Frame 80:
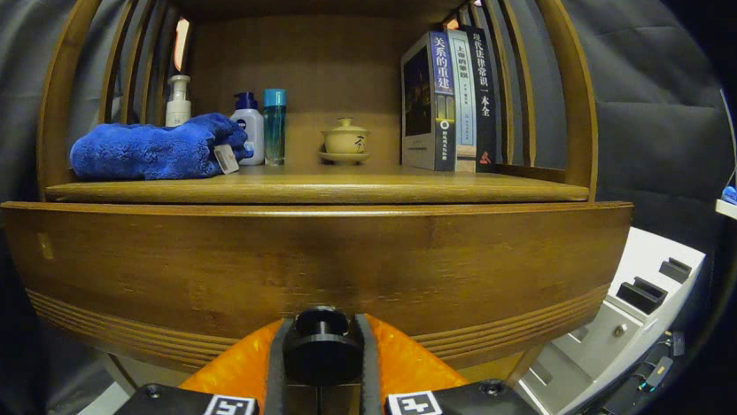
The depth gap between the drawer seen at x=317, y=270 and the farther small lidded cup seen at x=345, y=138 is 32 cm.
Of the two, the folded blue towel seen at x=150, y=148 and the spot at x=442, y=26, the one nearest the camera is the folded blue towel seen at x=150, y=148.
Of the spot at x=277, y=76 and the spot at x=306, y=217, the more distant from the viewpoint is the spot at x=277, y=76.
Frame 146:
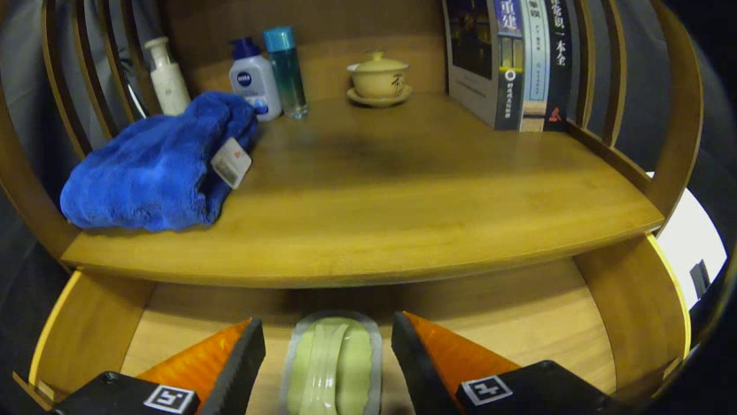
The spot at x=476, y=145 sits 33 cm from the camera.
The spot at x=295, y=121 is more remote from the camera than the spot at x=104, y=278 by 21 cm.
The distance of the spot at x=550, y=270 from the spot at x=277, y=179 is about 35 cm.
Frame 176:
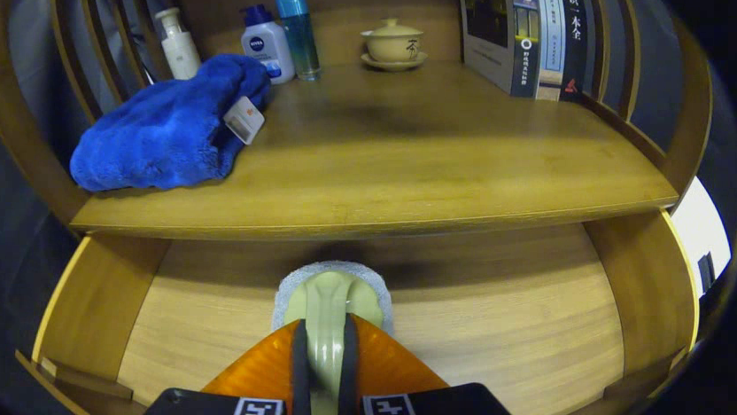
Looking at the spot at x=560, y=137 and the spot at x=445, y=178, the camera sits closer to the spot at x=445, y=178.
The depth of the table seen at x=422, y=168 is 23 cm.
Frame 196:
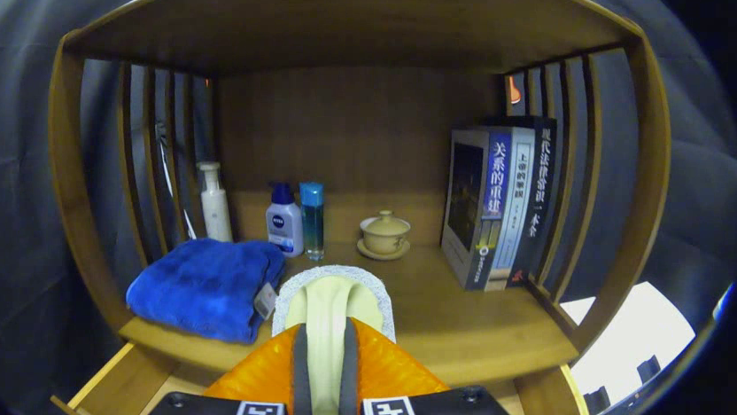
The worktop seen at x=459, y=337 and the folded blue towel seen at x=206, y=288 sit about 30 cm from each other.
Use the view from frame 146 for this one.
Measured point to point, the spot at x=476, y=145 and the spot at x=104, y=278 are 45 cm apart.
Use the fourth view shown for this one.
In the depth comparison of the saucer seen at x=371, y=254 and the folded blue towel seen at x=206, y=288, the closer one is the folded blue towel.
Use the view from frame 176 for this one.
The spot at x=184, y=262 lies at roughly 29 cm from the camera.
